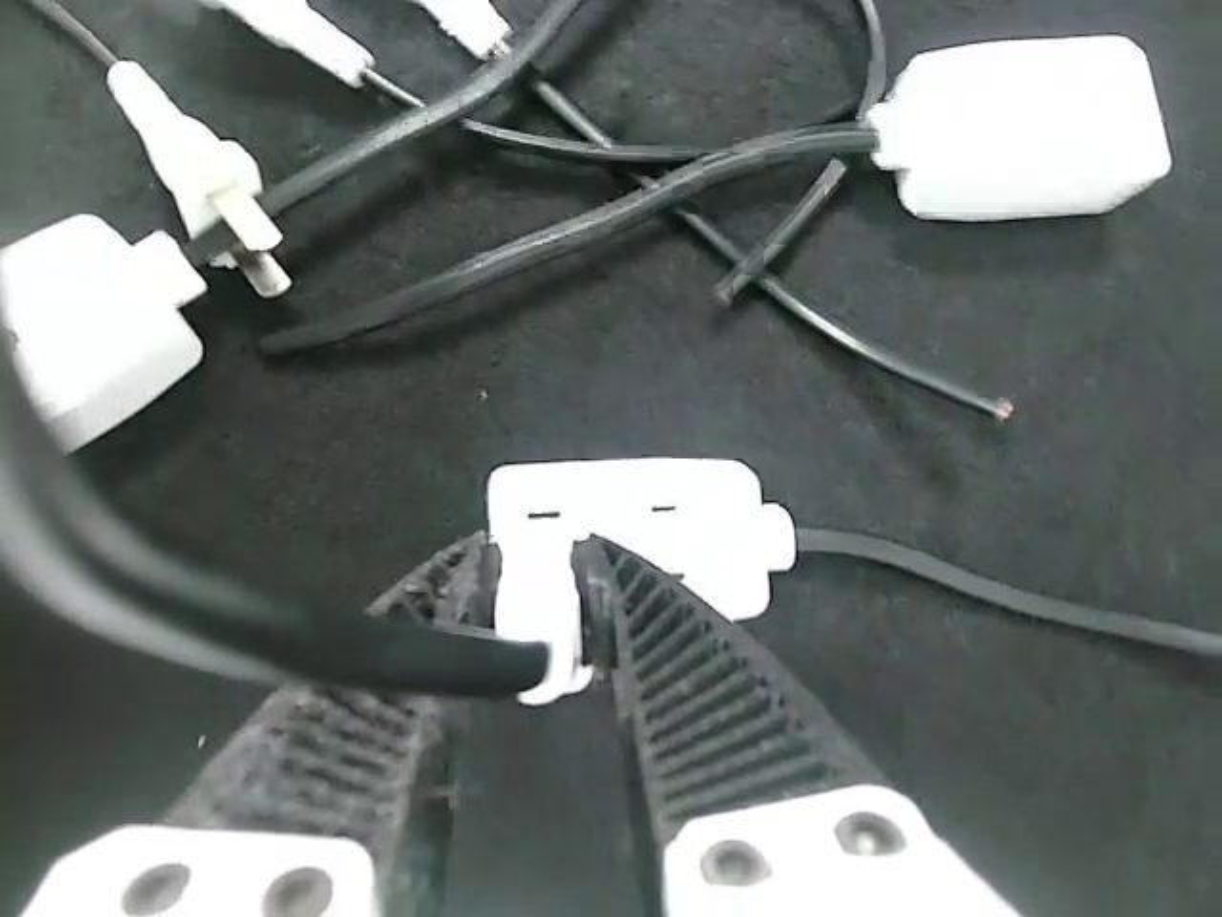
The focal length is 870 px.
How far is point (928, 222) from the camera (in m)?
0.189
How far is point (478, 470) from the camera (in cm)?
17.0
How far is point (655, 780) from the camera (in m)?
0.087
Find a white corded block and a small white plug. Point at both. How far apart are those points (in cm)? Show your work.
White corded block: at (1037, 125), depth ≈ 17.3 cm
Small white plug: at (316, 39), depth ≈ 16.9 cm
Offset in the image plane ≈ 14.3 cm
Depth offset = 17.3 - 16.9 = 0.4 cm
Total distance = sqrt(offset in the image plane^2 + depth offset^2) = sqrt(14.3^2 + 0.4^2) = 14.3 cm
